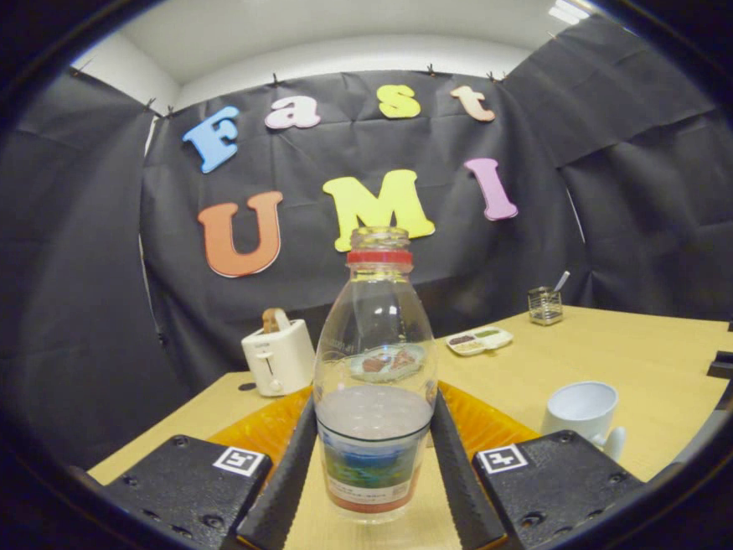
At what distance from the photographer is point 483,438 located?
0.08 meters

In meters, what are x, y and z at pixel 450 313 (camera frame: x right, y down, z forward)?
(0.276, 0.143, 0.867)

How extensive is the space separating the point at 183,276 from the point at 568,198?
1.61m

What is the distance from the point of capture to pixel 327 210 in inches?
34.75

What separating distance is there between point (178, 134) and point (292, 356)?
120.5cm

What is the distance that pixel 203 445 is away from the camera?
0.200 feet

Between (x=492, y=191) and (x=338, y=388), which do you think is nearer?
(x=338, y=388)

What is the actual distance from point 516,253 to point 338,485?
3.359 ft

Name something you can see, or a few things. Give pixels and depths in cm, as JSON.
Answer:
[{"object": "square black-and-white marker", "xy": [241, 461], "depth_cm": 5.8}]

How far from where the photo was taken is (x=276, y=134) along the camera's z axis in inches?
35.57

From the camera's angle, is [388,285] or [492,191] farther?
[492,191]

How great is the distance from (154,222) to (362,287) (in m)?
1.07

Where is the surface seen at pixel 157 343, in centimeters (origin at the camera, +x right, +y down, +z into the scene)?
(-72.5, 26.2, 71.5)

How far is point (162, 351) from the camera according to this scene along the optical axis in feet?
2.38

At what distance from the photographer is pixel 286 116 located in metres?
0.92

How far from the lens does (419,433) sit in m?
0.09

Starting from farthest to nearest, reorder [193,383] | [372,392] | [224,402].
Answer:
[193,383]
[224,402]
[372,392]

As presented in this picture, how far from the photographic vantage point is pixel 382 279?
109 mm
